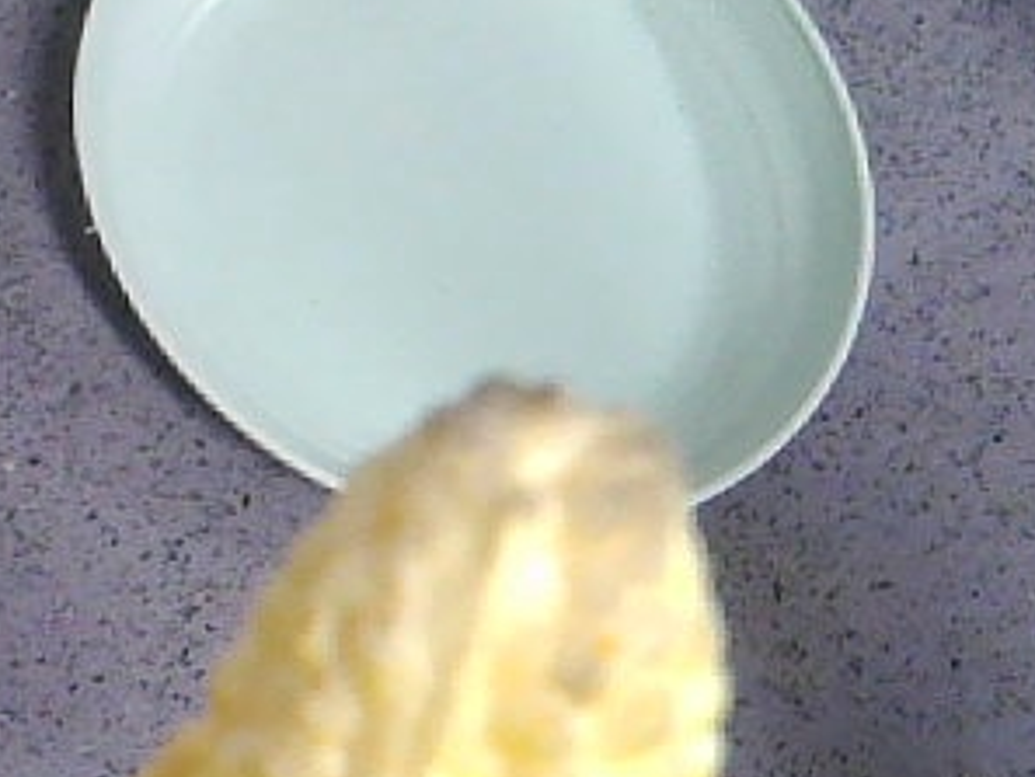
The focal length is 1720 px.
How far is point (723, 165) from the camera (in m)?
0.449
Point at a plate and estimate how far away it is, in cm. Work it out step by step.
Position in the image: (444, 99)
Edges: (76, 129), (866, 158)
Span in the image = sqrt((866 - 76)^2 + (158 - 129)^2) = 791 px
Physical span ≈ 19.7 cm
Distance = focal length * physical span / span in the image = 1720 * 19.7 / 791 = 42.8 cm
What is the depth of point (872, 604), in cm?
42.5
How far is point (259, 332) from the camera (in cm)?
39.8
